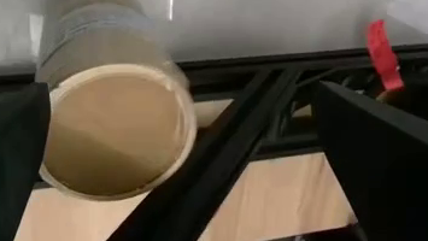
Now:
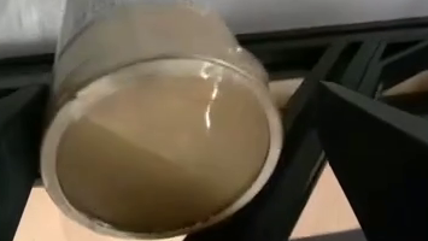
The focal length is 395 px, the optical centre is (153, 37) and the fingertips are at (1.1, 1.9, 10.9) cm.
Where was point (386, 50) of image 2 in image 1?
[301, 75]
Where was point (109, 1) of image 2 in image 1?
[81, 26]
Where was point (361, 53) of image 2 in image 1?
[281, 78]
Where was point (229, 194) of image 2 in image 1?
[159, 167]
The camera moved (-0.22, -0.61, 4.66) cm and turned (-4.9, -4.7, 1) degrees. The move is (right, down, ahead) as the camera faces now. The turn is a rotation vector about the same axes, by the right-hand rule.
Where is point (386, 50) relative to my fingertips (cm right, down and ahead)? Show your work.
In image 1: (301, 75)
Lens distortion: small
Corrected for the turn = (301, 75) rotated by (4.9, 4.7, -1) degrees = (339, 39)
Disparity in x = 339 - 386 = -47 px
Pixels from centre = 339 - 153 = 186 px
Depth = (focal length · move right - pixels from centre · move ahead) / disparity = (395 · (-0.22) - 186 · 4.66) / (-47) = (-86.9 - 866.76) / (-47) = -953.66 / (-47) = 20.3 cm
Right of the camera = (x - centre x) · depth / focal length = (386 - 153) · 20.3 / 395 = 12.0 cm
Down from the camera = (y - centre y) · depth / focal length = (50 - 37) · 20.3 / 395 = 0.7 cm
From the fingertips = (right, down, depth) - fingertips = (12.0, 0.7, 20.3) - (1.1, 1.9, 10.9) = (10.9, -1.2, 9.4) cm
Between the fingers? no
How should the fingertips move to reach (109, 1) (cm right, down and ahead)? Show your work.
In image 1: (81, 26)
Lens distortion: small
Corrected for the turn = (81, 26) rotated by (4.9, 4.7, -1) degrees = (113, -7)
Disparity in y = -7 - 1 = -8 px, too small to triangulate
Estimated depth ≈ 11.6 cm
Right of the camera = (x - centre x) · depth / focal length = (109 - 153) · 11.6 / 395 = -1.3 cm
Down from the camera = (y - centre y) · depth / focal length = (1 - 37) · 11.6 / 395 = -1.1 cm
From the fingertips = (right, down, depth) - fingertips = (-1.3, -1.1, 11.6) - (1.1, 1.9, 10.9) = (-2.4, -3.0, 0.7) cm
Between the fingers? no
